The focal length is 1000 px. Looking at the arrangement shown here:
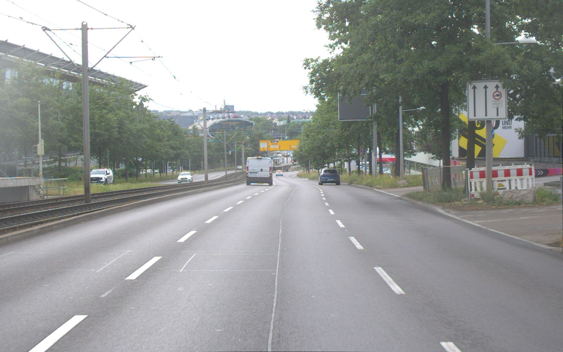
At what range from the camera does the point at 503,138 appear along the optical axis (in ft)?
245

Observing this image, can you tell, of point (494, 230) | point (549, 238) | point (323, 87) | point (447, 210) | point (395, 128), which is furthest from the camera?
point (395, 128)

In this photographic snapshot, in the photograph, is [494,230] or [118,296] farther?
[494,230]

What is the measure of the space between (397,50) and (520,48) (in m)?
4.90

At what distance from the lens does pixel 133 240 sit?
18.7 m

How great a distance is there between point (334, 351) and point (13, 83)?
73944mm

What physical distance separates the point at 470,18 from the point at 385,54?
17.2 feet

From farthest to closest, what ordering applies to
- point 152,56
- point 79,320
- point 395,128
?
point 395,128
point 152,56
point 79,320

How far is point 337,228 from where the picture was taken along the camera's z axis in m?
22.7

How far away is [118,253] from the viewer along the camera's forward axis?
1609cm

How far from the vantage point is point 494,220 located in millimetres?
25684

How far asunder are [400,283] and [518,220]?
13197mm

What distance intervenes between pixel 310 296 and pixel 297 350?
312 cm

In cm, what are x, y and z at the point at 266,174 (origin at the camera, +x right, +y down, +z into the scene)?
(-107, 13, 7880)

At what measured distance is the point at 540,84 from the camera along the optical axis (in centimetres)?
3298

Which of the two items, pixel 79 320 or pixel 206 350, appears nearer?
pixel 206 350

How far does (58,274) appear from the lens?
13.3m

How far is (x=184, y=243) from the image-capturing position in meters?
18.2

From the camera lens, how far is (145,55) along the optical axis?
136 feet

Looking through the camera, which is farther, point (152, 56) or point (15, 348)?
point (152, 56)

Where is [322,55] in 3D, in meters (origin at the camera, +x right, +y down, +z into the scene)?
(2.75, -7.30, 63.44)

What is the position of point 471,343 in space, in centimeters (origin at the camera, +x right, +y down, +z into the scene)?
(162, 143, 850)

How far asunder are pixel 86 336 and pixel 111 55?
34.0 metres
